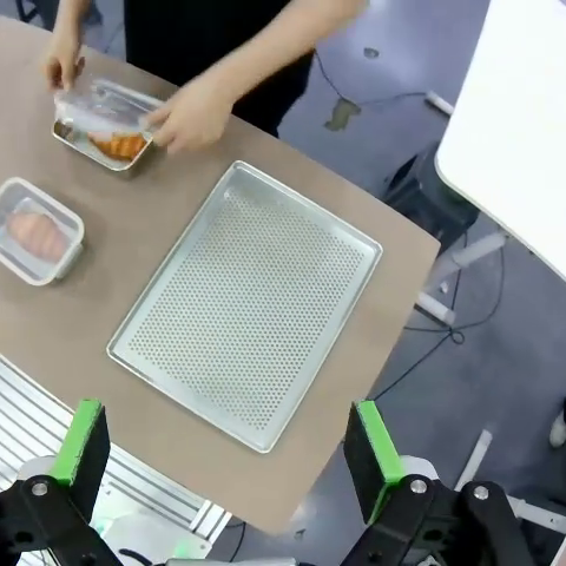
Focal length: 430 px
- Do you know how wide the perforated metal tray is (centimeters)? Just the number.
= 31
